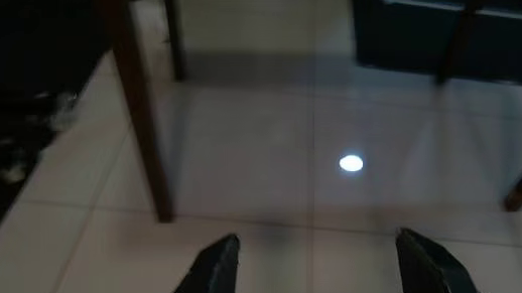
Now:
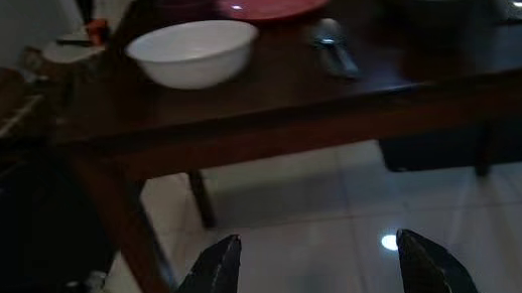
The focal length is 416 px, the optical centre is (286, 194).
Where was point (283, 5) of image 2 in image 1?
out of view
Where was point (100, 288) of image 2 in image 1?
[67, 110]
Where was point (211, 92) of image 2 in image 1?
out of view
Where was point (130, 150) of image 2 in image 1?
out of view
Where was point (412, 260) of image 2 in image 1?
on the gripper
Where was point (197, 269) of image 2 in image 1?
on the gripper
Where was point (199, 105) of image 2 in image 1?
out of view
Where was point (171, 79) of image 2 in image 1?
out of view
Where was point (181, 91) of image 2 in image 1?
out of view
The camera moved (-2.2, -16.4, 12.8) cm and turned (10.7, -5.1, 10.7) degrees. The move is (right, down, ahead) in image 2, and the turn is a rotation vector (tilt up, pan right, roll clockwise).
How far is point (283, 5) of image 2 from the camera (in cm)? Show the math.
In image 1: out of view, so can't triangulate
Estimated depth ≈ 78.2 cm
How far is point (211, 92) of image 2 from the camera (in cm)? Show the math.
In image 1: out of view, so can't triangulate
Estimated depth ≈ 50.2 cm
